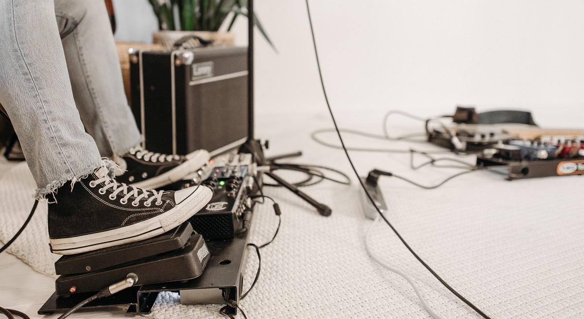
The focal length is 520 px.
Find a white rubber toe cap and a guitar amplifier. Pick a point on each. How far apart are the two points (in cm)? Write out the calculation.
White rubber toe cap: at (193, 193), depth ≈ 99.2 cm
Guitar amplifier: at (190, 99), depth ≈ 151.3 cm
Difference in the image plane ≈ 26.2 cm
Depth difference = 151.3 - 99.2 = 52.1 cm
Straight-line distance = √(difference in the image plane² + depth difference²) = √(26.2² + 52.1²) = 58.3 cm
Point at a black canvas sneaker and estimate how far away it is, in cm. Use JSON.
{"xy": [116, 213], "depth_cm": 94.5}
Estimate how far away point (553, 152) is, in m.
1.604
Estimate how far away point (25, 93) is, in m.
0.901
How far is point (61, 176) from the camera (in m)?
0.916
